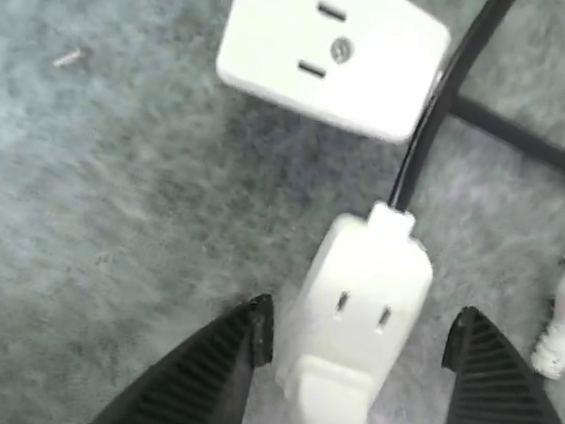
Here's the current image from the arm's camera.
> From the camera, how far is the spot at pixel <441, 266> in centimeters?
13.2 centimeters
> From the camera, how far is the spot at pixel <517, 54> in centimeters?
11.2 centimeters
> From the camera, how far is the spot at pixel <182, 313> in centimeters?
14.0 centimeters
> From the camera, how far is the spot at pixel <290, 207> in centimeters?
12.7 centimeters
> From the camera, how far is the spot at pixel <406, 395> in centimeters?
14.8 centimeters
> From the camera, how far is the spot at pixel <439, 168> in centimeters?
12.2 centimeters
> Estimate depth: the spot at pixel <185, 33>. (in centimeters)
11.3 centimeters
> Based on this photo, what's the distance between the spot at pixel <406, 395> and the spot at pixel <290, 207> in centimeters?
7.9 centimeters
